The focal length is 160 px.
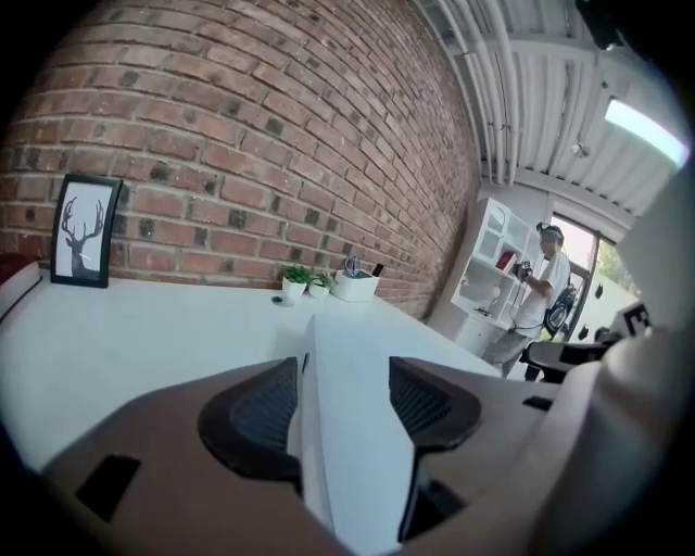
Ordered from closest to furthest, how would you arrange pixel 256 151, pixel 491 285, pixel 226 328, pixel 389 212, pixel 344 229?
1. pixel 226 328
2. pixel 256 151
3. pixel 344 229
4. pixel 389 212
5. pixel 491 285

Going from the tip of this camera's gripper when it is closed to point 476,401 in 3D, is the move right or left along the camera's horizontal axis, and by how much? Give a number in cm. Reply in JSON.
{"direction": "right", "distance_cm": 3.4}

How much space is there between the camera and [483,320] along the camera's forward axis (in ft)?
3.894

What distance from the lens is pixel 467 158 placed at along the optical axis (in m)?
1.178

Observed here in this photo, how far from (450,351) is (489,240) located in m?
1.640

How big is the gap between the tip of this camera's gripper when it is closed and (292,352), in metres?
0.187

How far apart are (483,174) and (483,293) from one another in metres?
1.820

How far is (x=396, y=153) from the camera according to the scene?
57.4 centimetres

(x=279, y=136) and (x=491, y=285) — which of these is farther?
(x=491, y=285)

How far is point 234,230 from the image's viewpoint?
331 millimetres

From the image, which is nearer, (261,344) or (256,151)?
(261,344)

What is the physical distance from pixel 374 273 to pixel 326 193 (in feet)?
1.161

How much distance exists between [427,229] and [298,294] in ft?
3.223

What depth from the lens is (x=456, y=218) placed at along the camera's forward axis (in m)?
1.458

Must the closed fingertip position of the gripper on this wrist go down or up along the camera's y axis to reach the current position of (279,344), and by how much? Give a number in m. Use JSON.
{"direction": "down", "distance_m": 0.060}

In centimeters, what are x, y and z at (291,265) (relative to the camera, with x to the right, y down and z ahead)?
(-16.6, -3.7, 47.4)

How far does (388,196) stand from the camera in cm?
64.0

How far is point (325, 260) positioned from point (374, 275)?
218 millimetres

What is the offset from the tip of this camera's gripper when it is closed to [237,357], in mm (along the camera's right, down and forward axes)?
(-164, 60, 84)

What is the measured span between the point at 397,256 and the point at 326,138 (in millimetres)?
673

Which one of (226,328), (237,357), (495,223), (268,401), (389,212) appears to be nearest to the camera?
(268,401)

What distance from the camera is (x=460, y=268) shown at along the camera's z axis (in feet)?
5.075

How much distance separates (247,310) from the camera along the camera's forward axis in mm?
311

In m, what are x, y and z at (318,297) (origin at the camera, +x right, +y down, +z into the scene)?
(-0.086, 0.058, 0.490)

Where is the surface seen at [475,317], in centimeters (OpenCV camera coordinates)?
(110.7, 34.4, 119.3)

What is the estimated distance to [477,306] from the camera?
165.2cm

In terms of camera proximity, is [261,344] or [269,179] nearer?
[261,344]
